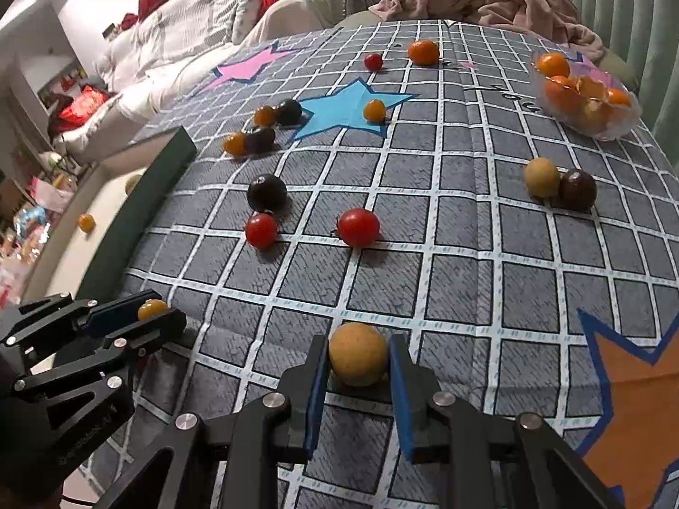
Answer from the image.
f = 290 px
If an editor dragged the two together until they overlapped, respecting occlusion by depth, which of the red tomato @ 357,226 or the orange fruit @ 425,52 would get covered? the orange fruit
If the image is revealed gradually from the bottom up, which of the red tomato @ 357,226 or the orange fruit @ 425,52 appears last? the orange fruit
